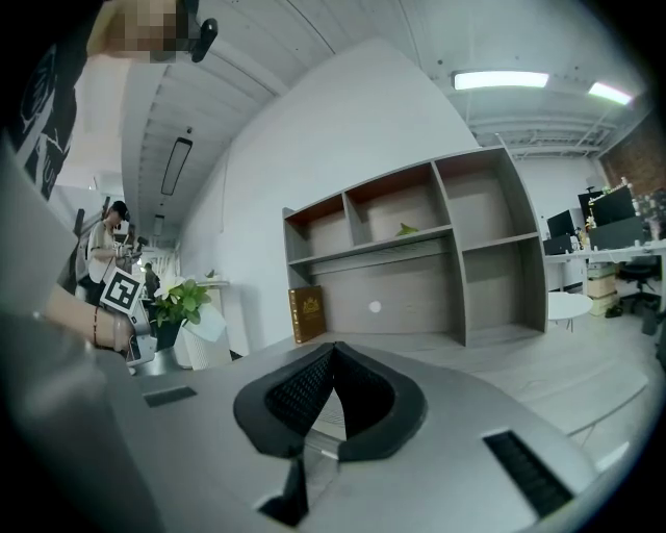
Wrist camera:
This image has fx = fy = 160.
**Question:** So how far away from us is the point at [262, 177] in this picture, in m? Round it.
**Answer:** 1.03

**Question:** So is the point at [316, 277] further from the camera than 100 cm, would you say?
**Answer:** No

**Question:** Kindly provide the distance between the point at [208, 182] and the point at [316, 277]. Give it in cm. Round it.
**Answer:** 241

